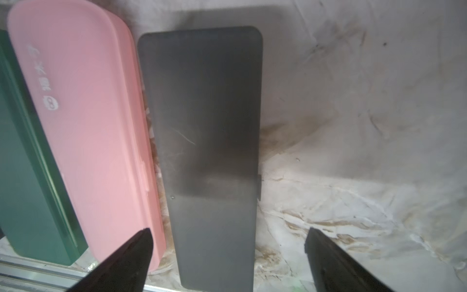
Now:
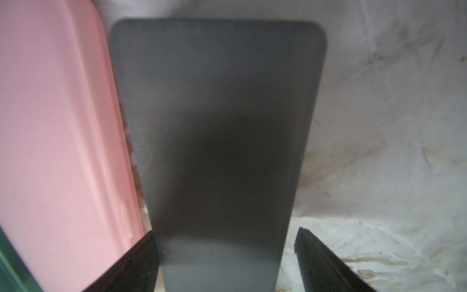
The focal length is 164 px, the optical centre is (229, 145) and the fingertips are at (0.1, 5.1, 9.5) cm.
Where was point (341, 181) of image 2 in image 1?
[308, 148]
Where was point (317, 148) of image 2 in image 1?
[283, 119]
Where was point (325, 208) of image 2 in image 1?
[298, 172]
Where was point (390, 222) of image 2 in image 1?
[357, 186]
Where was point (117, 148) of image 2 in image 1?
[140, 126]
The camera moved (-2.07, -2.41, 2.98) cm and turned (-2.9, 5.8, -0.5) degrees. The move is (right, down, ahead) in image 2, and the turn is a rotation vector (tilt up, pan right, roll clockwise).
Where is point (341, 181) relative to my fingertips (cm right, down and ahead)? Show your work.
In image 1: (308, 148)
Lens distortion: small
Without the rotation = (308, 148) rotated by (2.9, -5.8, 0.5) degrees = (288, 140)
Disparity in x = 288 - 341 = -53 px
Pixels from centre = 288 - 229 = 59 px
Depth = (focal length * move right - pixels from centre * move ahead) / disparity = (164 * (-2.07) - 59 * 2.98) / (-53) = (-339.48 - 175.82) / (-53) = -515.3 / (-53) = 9.7 cm
Right of the camera = (x - centre x) * depth / focal length = (341 - 229) * 9.7 / 164 = 6.6 cm
Down from the camera = (y - centre y) * depth / focal length = (181 - 145) * 9.7 / 164 = 2.1 cm
Offset = (right, down, depth) - fingertips = (6.6, 2.1, 9.7) - (0.1, 5.1, 9.5) = (6.5, -3.0, 0.2) cm
Would closing now pinch that exact spot? no
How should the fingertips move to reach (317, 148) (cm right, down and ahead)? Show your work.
In image 1: (283, 119)
Lens distortion: small
Without the rotation = (283, 119) rotated by (2.9, -5.8, 0.5) degrees = (266, 112)
Disparity in x = 266 - 317 = -51 px
Pixels from centre = 266 - 229 = 37 px
Depth = (focal length * move right - pixels from centre * move ahead) / disparity = (164 * (-2.07) - 37 * 2.98) / (-51) = (-339.48 - 110.26) / (-51) = -449.74 / (-51) = 8.8 cm
Right of the camera = (x - centre x) * depth / focal length = (317 - 229) * 8.8 / 164 = 4.7 cm
Down from the camera = (y - centre y) * depth / focal length = (148 - 145) * 8.8 / 164 = 0.2 cm
Offset = (right, down, depth) - fingertips = (4.7, 0.2, 8.8) - (0.1, 5.1, 9.5) = (4.6, -4.9, -0.7) cm
Would closing now pinch that exact spot? no
